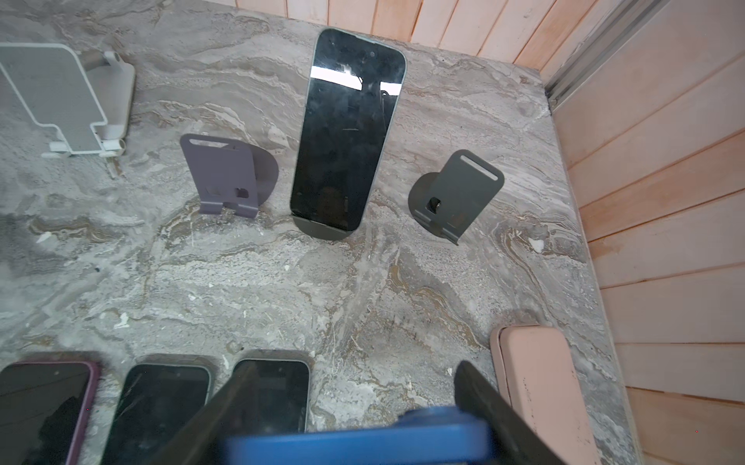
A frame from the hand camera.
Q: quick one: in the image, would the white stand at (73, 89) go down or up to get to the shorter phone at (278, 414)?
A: Down
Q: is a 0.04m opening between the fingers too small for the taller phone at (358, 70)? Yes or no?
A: Yes
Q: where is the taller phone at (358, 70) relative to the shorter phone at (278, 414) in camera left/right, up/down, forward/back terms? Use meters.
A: 0.070m to the right, then 0.266m up, then 0.032m back
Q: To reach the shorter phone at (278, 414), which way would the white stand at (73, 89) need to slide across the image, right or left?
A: Right
